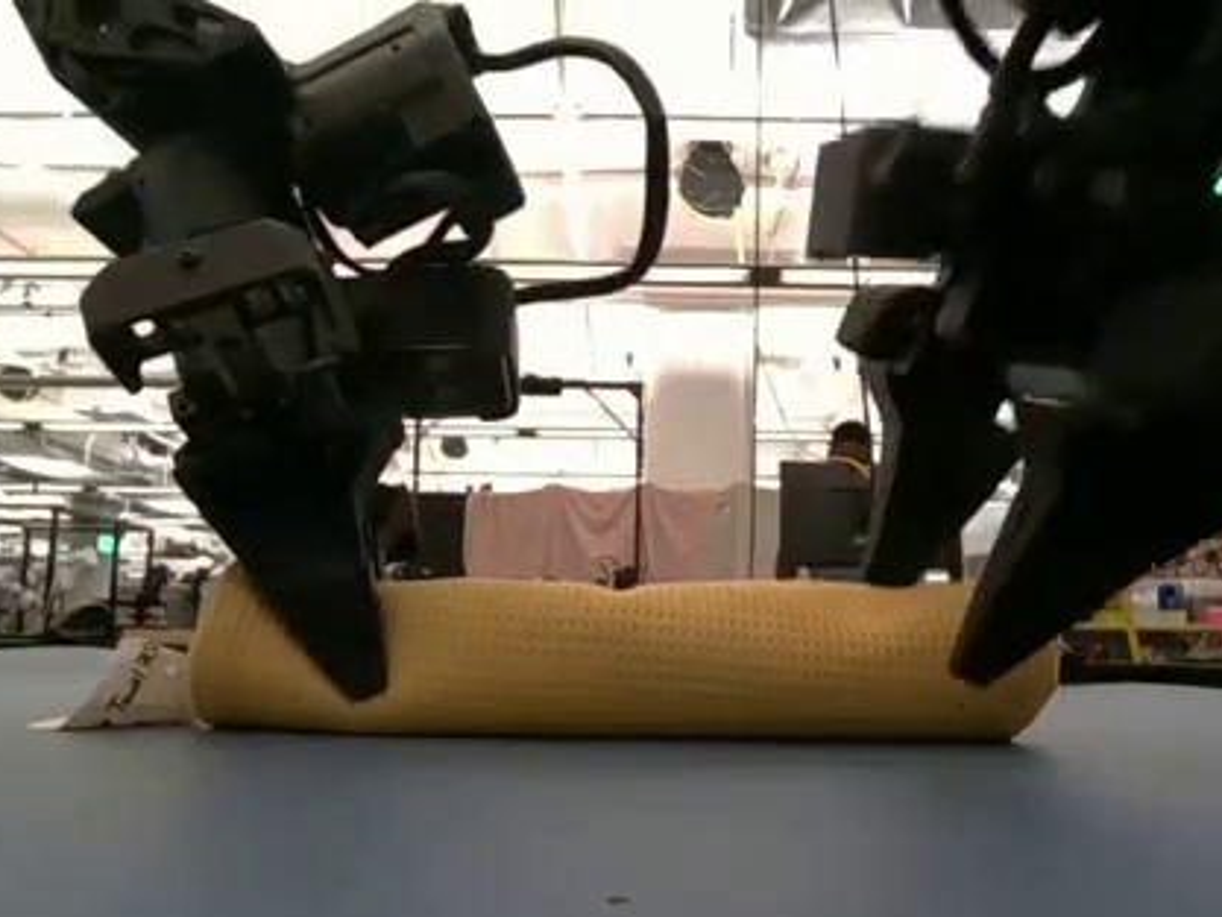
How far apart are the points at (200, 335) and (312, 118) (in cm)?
11.6
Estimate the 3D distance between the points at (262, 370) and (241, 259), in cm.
5.6
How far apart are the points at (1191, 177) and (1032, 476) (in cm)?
8.1
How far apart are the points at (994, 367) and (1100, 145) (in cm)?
7.3
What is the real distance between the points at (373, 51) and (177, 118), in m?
0.08
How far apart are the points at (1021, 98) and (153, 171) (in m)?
0.27
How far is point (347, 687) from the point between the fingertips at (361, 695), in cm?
0.9
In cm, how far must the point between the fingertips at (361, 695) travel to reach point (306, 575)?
3.8
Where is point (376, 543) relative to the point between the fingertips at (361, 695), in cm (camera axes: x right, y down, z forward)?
-0.4, -4.3, 3.9
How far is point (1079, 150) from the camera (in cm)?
23.2
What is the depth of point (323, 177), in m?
0.32
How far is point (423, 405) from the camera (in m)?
0.33
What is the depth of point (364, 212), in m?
0.33
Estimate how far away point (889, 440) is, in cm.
31.0
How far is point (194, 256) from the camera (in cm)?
22.1
